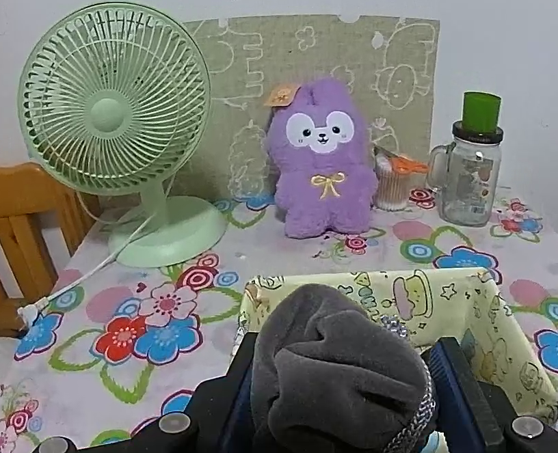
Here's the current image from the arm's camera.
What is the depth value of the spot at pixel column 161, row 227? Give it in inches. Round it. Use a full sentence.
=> The camera's distance to the spot at pixel column 161, row 227 comes out to 22 inches.
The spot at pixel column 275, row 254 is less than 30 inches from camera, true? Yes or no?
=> yes
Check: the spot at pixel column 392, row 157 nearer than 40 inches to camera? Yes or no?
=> yes
